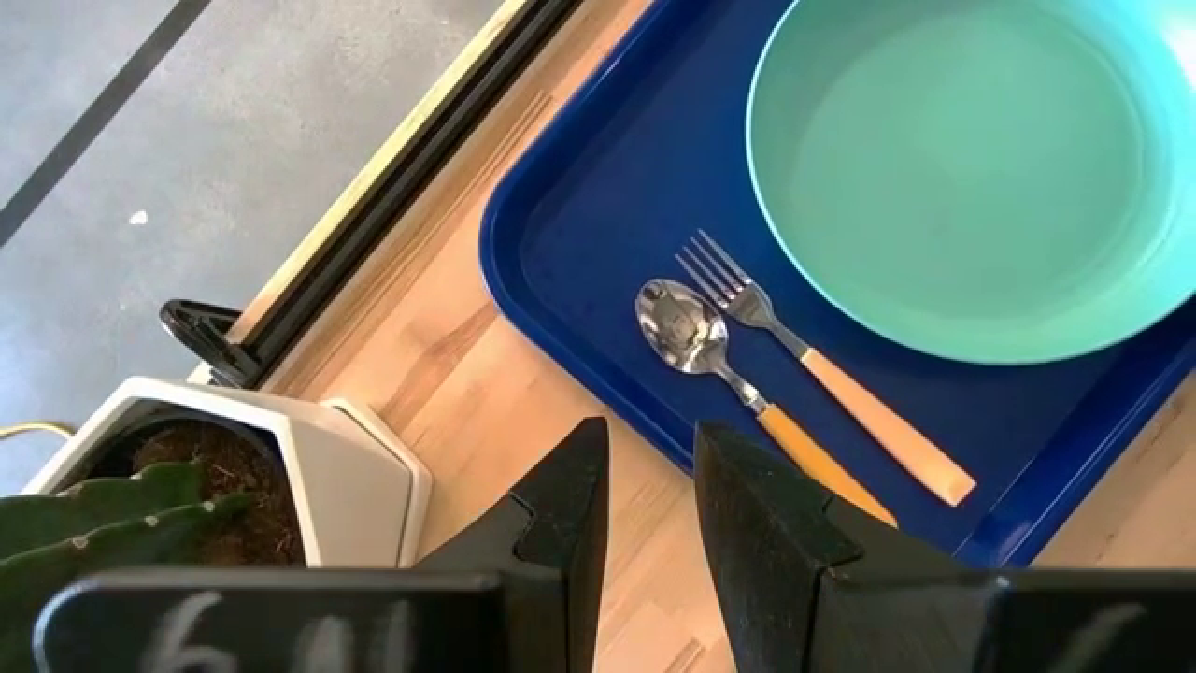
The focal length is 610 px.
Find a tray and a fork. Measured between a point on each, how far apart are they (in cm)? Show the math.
Tray: at (628, 176), depth ≈ 37.8 cm
Fork: at (724, 281), depth ≈ 36.2 cm
Gap across the image ≈ 8.8 cm
Depth gap = 37.8 − 36.2 = 1.6 cm
Distance = √(gap across the image² + depth gap²) = √(8.8² + 1.6²) = 8.9 cm
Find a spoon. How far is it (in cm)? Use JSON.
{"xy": [683, 324], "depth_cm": 36.2}
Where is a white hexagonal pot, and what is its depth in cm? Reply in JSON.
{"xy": [359, 479], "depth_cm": 29.4}
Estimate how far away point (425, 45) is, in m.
1.390
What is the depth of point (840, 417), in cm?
34.4
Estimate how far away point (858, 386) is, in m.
0.342
